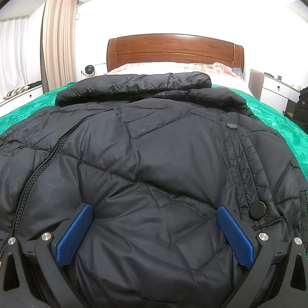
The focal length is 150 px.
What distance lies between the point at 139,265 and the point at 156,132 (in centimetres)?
10.7

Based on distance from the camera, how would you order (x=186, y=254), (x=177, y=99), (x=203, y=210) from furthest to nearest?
(x=177, y=99)
(x=203, y=210)
(x=186, y=254)

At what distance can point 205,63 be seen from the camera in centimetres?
149.7

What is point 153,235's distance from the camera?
7.5 cm

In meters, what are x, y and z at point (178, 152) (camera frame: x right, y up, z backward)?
(0.019, 0.001, -0.114)

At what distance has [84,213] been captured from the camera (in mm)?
79

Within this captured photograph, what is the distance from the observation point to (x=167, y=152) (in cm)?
11.3

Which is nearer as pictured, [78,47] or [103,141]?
[103,141]

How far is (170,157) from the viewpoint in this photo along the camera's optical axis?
11.0 centimetres

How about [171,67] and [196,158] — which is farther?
[171,67]

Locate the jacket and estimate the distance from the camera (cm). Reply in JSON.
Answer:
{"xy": [142, 151], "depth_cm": 11.2}

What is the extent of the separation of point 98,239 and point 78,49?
9.470 feet

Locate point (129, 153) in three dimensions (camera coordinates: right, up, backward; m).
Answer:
(-0.018, 0.001, -0.109)

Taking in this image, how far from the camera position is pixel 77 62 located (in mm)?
1947

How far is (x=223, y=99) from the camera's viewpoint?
0.209 meters

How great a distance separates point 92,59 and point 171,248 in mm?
2649

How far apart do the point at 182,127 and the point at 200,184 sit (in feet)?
0.203

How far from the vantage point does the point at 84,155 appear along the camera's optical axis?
0.110 m

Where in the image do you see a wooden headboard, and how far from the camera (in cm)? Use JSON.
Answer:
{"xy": [173, 50], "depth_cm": 154.2}
